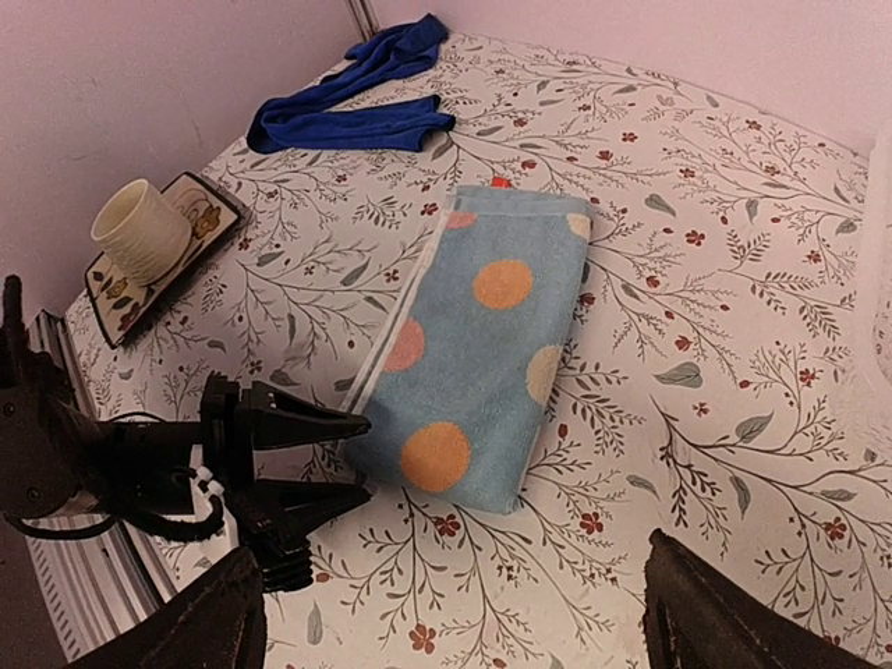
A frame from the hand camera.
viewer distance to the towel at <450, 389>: 0.311 metres
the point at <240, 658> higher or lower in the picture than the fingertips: lower
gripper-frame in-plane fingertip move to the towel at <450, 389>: right by 0.001 metres, then down by 0.080 metres
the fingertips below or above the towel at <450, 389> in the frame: below
